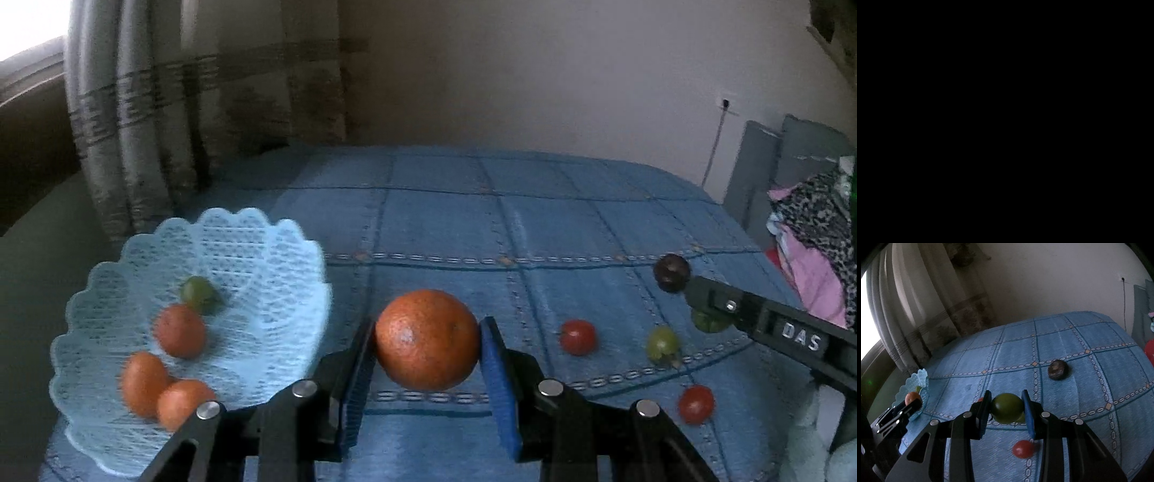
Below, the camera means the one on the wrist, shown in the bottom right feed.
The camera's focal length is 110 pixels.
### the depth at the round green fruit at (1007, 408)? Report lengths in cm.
About 9.8 cm

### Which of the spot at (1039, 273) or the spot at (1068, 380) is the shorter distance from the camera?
The spot at (1068, 380)

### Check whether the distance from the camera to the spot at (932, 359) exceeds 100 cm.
No

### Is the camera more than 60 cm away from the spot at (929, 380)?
No

